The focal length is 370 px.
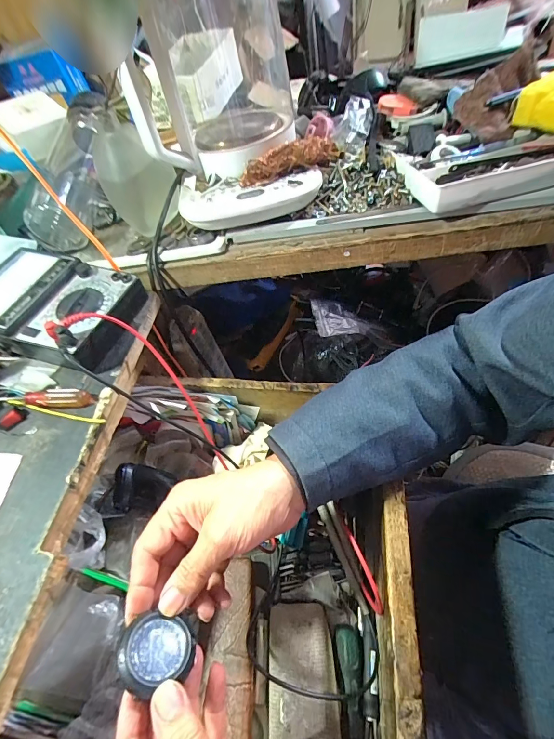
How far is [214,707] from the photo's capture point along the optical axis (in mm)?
238

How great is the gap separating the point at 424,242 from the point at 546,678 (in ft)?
1.375

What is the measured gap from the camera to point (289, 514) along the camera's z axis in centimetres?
28.7

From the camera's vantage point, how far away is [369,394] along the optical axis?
32.4 centimetres

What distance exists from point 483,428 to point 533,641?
0.208 m

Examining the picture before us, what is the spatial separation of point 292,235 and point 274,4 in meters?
0.251

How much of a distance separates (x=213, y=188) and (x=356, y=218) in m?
0.175

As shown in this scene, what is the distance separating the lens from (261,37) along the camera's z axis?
1.470ft

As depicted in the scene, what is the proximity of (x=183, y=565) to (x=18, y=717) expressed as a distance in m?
0.211

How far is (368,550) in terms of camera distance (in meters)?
0.388

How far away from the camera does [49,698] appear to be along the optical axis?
0.316m

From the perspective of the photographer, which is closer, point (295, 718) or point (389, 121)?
point (295, 718)

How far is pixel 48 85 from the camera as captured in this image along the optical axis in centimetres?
70.2

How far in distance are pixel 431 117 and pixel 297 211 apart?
18.9cm

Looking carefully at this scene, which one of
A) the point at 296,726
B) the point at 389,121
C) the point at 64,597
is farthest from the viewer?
the point at 389,121

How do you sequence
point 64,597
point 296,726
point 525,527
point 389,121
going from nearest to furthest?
point 296,726
point 64,597
point 525,527
point 389,121

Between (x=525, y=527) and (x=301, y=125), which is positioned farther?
(x=301, y=125)

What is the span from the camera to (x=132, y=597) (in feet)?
0.833

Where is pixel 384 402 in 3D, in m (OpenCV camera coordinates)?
(0.092, 0.029, 0.315)

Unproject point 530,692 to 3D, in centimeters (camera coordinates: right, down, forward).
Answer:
(23.2, 29.7, 33.6)

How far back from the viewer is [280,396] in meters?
0.427

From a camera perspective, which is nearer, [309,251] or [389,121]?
[309,251]

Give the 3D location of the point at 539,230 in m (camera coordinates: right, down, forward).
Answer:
(0.258, -0.136, 0.359)
